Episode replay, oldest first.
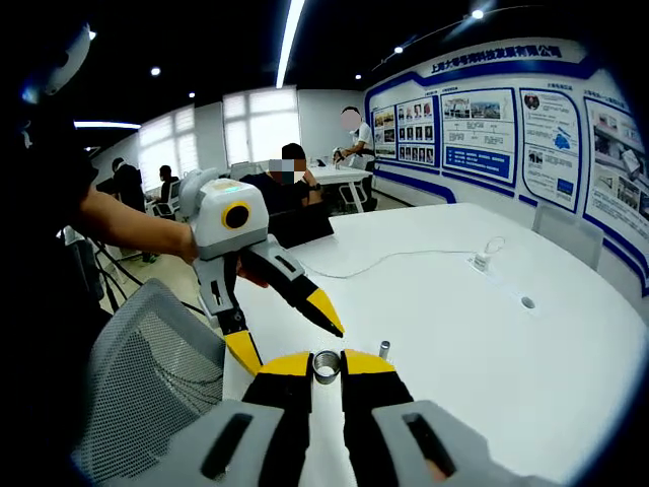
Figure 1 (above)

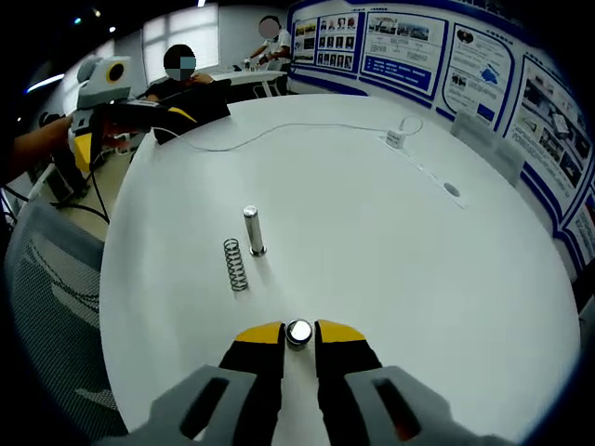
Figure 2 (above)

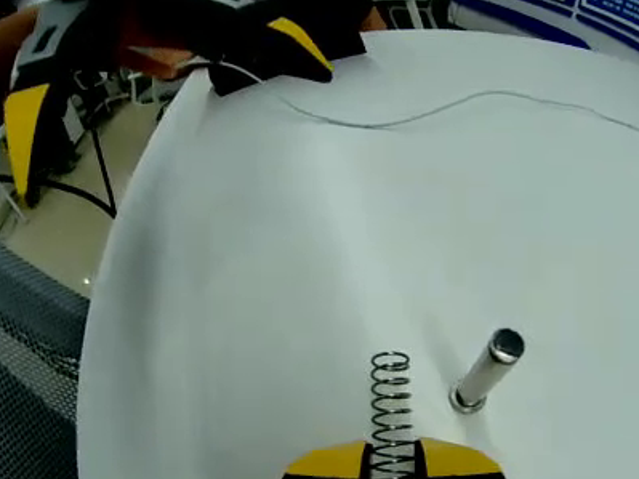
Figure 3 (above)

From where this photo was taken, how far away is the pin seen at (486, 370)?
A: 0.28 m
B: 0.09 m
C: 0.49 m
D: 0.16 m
B
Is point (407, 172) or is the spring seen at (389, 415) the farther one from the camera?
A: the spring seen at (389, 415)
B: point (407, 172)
B
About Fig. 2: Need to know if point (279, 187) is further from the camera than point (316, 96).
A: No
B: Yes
A
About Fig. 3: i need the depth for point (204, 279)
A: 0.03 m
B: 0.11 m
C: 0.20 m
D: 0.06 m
C
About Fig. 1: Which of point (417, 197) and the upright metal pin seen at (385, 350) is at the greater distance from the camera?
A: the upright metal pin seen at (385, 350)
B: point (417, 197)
B
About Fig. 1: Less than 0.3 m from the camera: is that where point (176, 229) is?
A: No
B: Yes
B
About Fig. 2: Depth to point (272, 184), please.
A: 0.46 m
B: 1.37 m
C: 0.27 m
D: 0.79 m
C
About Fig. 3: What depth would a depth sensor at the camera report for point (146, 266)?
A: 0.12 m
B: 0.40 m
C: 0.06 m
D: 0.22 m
D
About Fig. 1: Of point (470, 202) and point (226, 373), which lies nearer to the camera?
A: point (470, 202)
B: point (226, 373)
B
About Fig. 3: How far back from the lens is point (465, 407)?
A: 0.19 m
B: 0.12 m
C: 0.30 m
B
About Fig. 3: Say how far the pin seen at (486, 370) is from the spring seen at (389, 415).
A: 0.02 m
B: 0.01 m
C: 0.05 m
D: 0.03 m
C
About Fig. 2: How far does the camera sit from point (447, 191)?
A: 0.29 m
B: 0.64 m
A
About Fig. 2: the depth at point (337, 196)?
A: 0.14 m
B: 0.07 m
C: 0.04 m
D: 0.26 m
D
